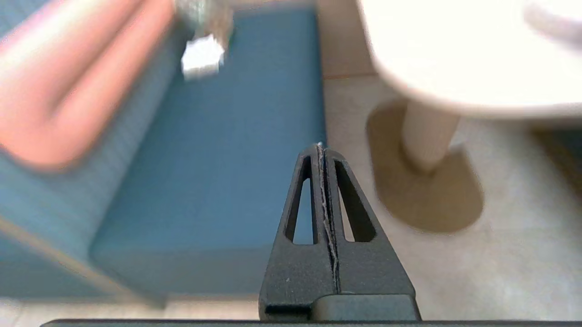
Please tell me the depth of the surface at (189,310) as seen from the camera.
888 millimeters
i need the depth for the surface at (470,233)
938 millimeters
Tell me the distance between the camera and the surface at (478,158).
1115 millimeters
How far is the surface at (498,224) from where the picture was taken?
946 millimeters
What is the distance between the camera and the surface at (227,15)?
1097 millimeters
